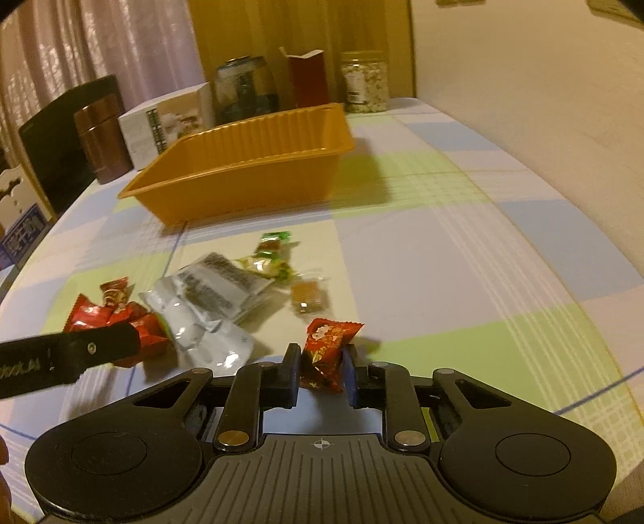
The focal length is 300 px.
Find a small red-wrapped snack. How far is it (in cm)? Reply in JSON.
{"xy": [327, 337], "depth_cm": 14.3}
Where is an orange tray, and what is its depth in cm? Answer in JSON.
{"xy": [276, 159], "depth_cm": 26.1}
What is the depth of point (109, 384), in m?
0.182
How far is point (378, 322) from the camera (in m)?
0.195
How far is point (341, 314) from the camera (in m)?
0.205
